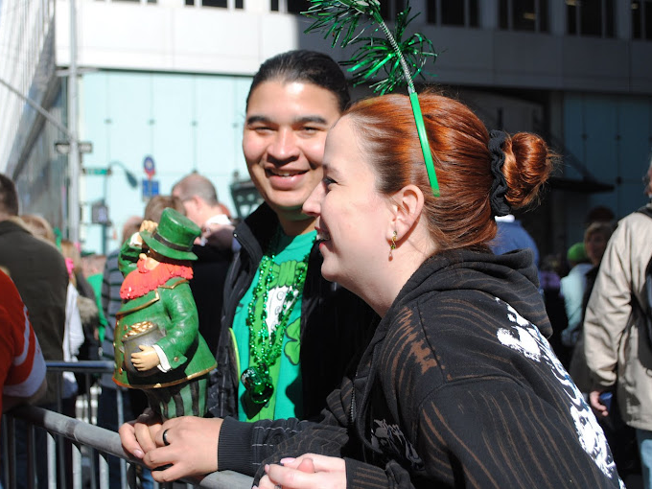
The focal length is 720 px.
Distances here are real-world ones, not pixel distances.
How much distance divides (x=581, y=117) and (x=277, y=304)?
22766 mm

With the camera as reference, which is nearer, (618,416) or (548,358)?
(548,358)

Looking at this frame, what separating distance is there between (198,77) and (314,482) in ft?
65.7

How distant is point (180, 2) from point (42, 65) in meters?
7.68

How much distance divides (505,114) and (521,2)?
11.7ft

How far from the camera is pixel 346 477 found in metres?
1.25

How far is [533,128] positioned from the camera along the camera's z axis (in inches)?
887

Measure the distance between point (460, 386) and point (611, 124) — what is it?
24.2 meters

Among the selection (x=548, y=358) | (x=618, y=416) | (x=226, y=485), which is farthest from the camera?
(x=618, y=416)

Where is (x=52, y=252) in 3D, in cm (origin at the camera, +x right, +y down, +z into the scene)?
(-169, 5, 447)

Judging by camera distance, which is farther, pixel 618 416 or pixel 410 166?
pixel 618 416

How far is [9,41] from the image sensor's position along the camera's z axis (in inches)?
1938

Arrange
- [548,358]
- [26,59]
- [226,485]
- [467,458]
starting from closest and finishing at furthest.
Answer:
[467,458] → [548,358] → [226,485] → [26,59]

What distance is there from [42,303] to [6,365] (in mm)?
2005

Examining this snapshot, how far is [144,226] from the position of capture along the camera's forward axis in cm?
187

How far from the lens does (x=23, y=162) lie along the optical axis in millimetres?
44776

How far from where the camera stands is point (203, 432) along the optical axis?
1.64 meters

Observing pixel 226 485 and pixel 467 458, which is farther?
pixel 226 485

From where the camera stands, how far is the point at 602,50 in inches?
899

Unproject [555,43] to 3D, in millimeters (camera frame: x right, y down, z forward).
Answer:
(7254, -6345, 22558)

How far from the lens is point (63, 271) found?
452 cm

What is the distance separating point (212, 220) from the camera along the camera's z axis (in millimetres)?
4199

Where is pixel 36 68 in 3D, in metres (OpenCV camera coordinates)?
(-10.97, -6.68, 27.41)
